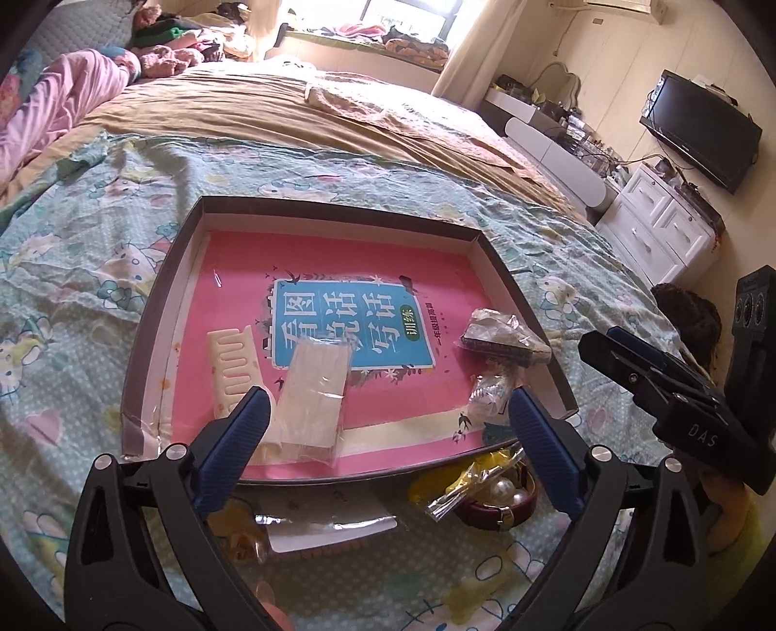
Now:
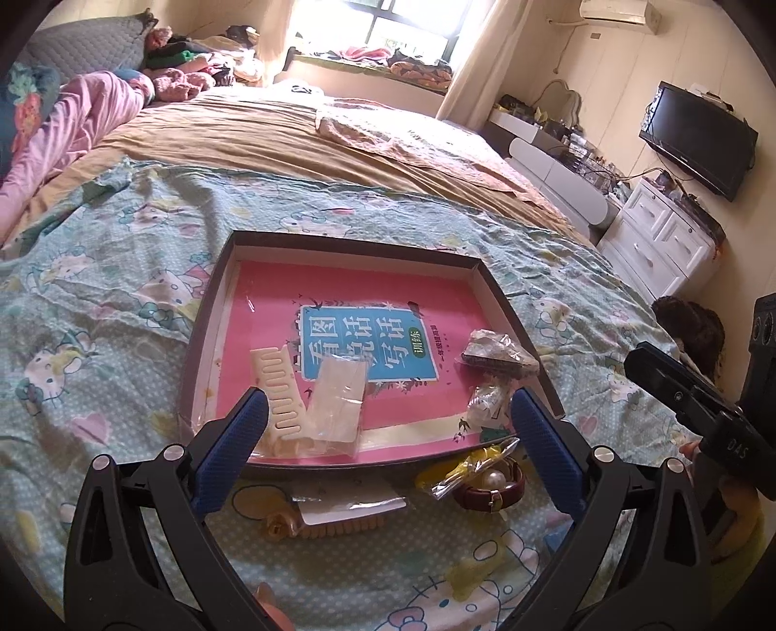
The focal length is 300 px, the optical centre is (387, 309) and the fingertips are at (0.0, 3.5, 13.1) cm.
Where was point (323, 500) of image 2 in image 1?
[296, 521]
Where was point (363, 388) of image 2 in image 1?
[345, 378]
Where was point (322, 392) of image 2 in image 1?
[295, 384]
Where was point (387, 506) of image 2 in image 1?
[374, 528]
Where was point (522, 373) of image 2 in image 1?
[531, 361]
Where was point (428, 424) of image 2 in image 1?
[423, 422]
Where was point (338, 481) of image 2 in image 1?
[315, 494]
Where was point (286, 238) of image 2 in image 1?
[261, 203]
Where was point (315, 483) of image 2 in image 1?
[287, 495]
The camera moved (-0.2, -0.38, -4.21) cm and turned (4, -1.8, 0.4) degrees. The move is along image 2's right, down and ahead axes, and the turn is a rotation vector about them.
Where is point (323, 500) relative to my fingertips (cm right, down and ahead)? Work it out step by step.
In image 1: (296, 521)
Lens distortion: too large to triangulate
Depth ≈ 15.3 cm
Right of the camera ≈ -3.9 cm
Down from the camera ≈ 11.6 cm
Offset = (right, down, depth) − fingertips = (-3.9, 11.6, 15.3) − (0.0, 3.5, 13.1) = (-3.9, 8.1, 2.2) cm
Between the fingers? no
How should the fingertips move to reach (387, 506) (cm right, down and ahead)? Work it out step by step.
In image 1: (374, 528)
Lens distortion: too large to triangulate
Depth ≈ 15.3 cm
Right of the camera ≈ 0.0 cm
Down from the camera ≈ 11.9 cm
Offset = (right, down, depth) − fingertips = (0.0, 11.9, 15.3) − (0.0, 3.5, 13.1) = (0.0, 8.4, 2.2) cm
Between the fingers? no
